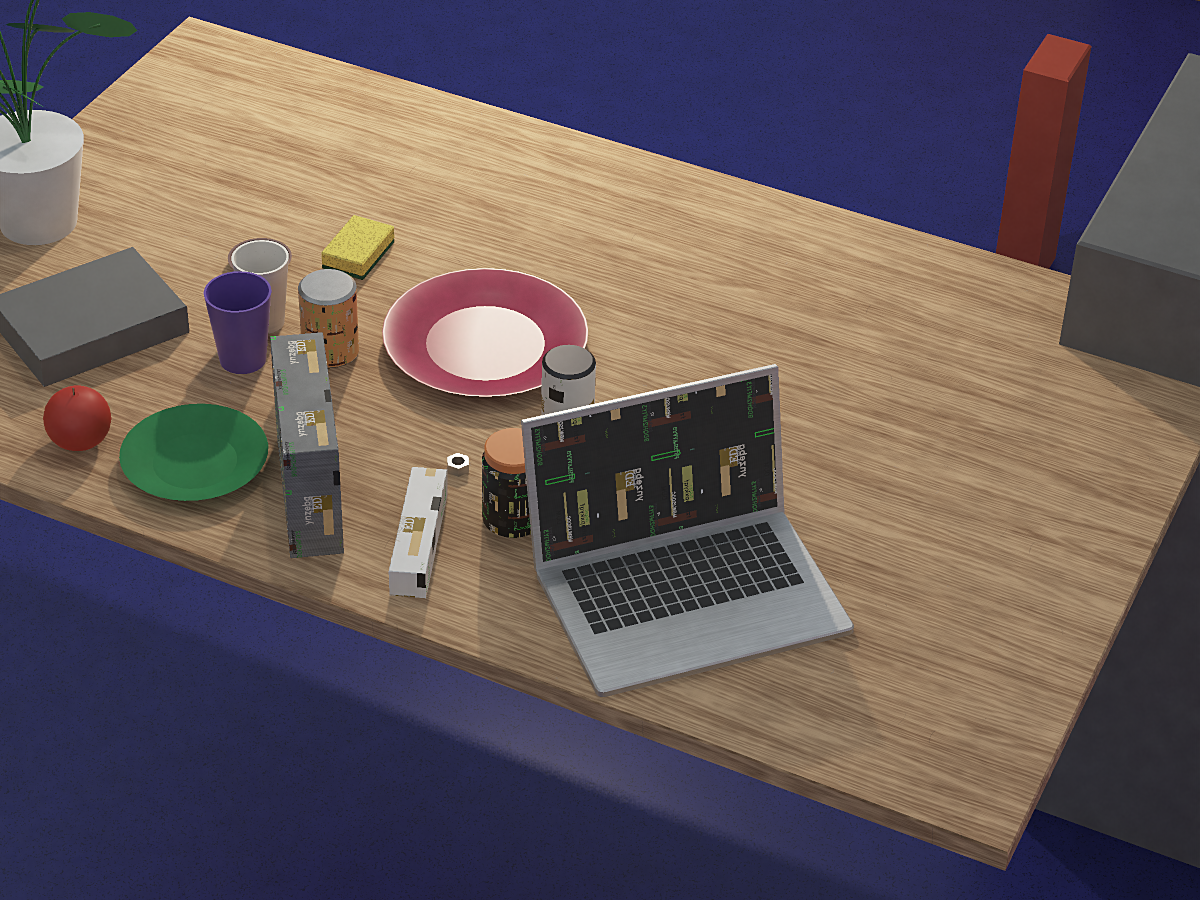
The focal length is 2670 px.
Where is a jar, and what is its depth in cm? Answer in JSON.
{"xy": [505, 485], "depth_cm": 313.9}
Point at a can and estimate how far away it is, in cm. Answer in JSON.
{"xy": [331, 313], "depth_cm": 337.1}
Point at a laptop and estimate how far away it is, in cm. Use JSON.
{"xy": [672, 533], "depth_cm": 318.8}
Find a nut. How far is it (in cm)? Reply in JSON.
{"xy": [458, 464], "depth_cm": 329.9}
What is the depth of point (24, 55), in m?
3.481
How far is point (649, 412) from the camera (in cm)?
310.8
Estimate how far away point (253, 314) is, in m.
3.351
